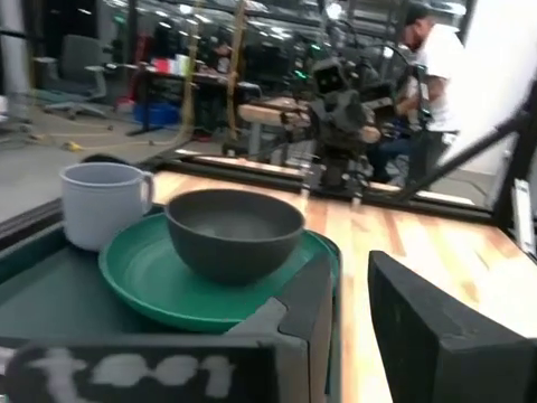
To bring the tool in line with the tray at pixel column 35, row 292, nudge it left.
The camera depth at the tray at pixel column 35, row 292 is 345 mm.
In the photo, the handle is found to the left of the gripper.
